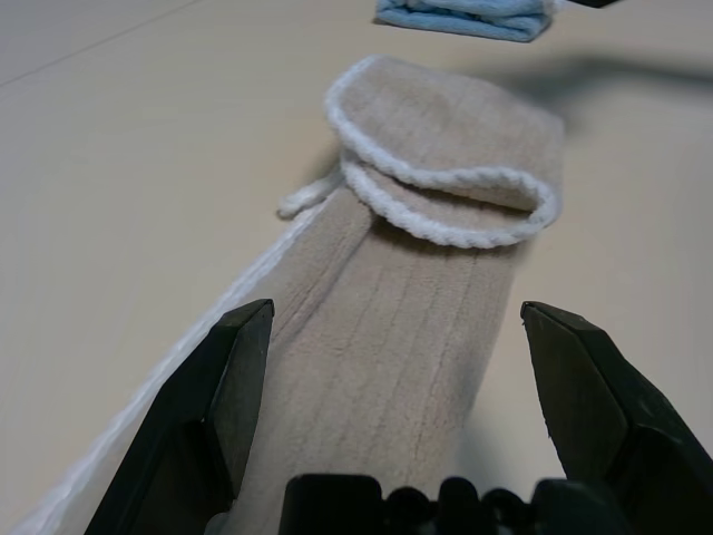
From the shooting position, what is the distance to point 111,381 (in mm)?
163

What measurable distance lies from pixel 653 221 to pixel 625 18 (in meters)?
0.311

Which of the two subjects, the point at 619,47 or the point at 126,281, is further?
the point at 619,47

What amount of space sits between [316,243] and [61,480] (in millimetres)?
121

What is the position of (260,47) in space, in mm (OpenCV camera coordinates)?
(-85, -199, 381)

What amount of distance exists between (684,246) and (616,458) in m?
0.175

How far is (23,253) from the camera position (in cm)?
21.1

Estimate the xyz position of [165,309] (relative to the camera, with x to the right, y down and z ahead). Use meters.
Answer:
(-0.082, 0.016, 0.186)

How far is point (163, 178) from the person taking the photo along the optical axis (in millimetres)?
250

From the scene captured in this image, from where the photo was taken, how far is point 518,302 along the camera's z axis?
18.4 centimetres

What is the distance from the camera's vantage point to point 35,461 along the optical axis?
5.66 inches

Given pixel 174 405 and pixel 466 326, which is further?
pixel 466 326

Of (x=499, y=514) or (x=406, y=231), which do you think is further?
(x=406, y=231)

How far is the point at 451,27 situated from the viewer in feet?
1.308

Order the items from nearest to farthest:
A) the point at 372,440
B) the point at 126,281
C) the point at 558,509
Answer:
1. the point at 558,509
2. the point at 372,440
3. the point at 126,281

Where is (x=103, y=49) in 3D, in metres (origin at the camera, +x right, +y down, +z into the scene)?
(-0.228, -0.201, 0.386)

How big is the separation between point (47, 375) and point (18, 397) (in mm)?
11

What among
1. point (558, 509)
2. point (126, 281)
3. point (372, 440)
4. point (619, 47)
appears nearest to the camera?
point (558, 509)

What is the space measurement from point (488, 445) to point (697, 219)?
0.561 ft

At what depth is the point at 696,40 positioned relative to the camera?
1.220 ft

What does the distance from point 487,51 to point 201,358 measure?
367 millimetres

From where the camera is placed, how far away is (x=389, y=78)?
22.9 cm

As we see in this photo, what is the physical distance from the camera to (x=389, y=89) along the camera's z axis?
226 millimetres
